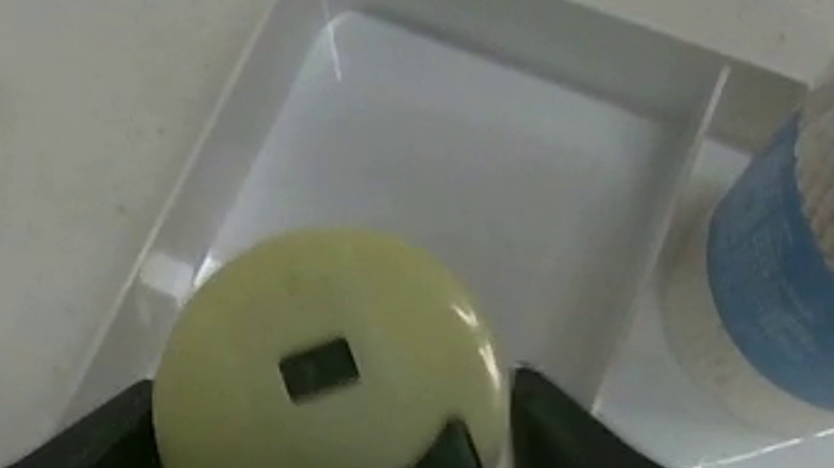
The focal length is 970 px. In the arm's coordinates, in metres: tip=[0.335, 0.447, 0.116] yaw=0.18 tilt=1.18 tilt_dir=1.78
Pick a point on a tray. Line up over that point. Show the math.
Tray: pixel (420, 96)
Spot straight below the gripper: (339, 400)
Offset right in the picture ≈ 0.011 m
Offset up in the picture ≈ 0.096 m
Picture right, in the arm's axes = (cos(yaw), sin(yaw)) = (cos(0.18), sin(0.18)) = (0.984, 0.179)
Picture up, in the arm's axes = (-sin(yaw), cos(yaw)) = (-0.179, 0.984)
Move = offset right · picture right + offset up · picture up = 0.011 · (0.984, 0.179) + 0.096 · (-0.179, 0.984) = (-0.006, 0.096) m
Target = tip + move = (0.335, 0.447) + (-0.006, 0.096) = (0.329, 0.543) m
Length of the move = √((-0.006)² + 0.096²) = 0.096 m
Lined up to begin with (within 0.02 m)? 0.096 ≥ 0.02, so no
